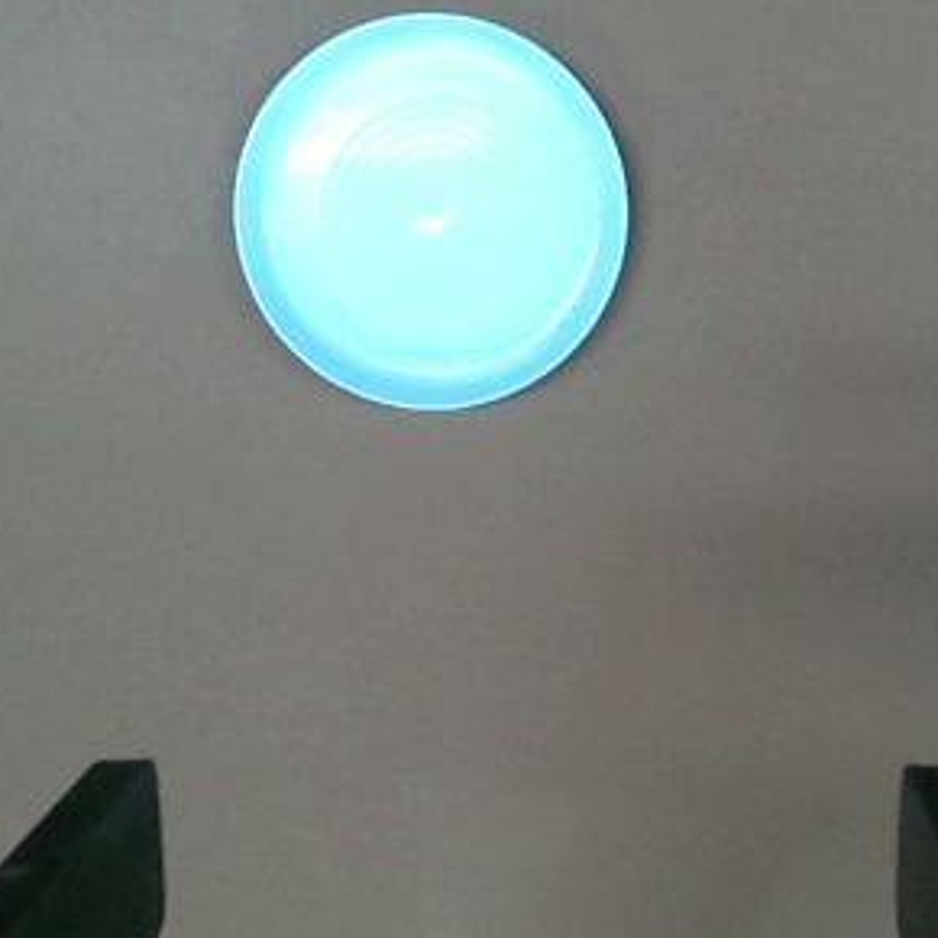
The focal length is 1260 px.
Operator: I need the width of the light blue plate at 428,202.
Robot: Maybe 7.3 inches.
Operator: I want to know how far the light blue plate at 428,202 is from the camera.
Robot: Looks like 23.6 inches.
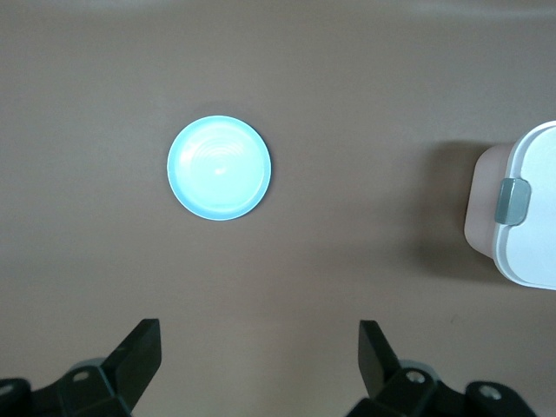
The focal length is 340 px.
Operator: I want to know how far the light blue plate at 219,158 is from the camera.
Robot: Looks like 23.9 inches.
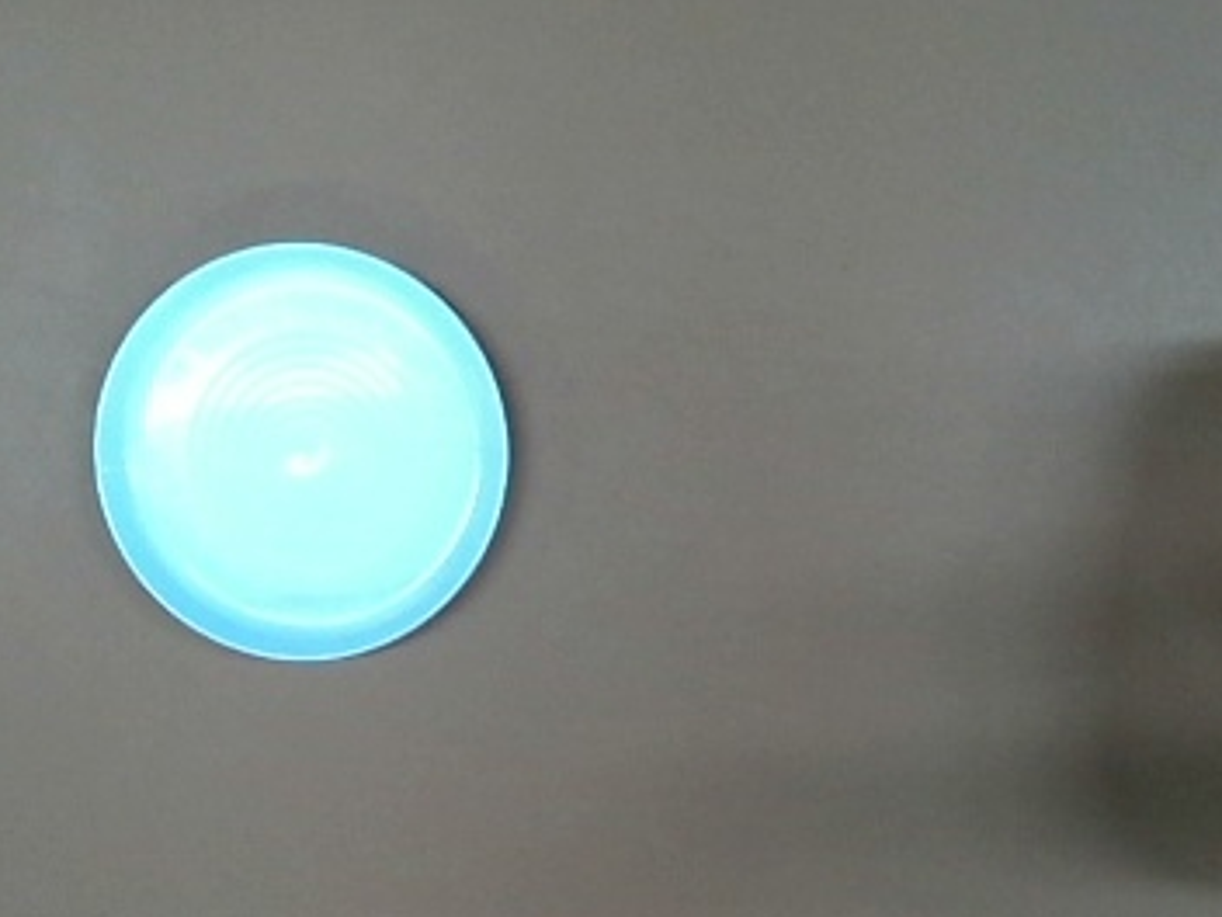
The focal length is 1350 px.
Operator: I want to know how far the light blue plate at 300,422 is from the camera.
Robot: Looks like 24.0 inches.
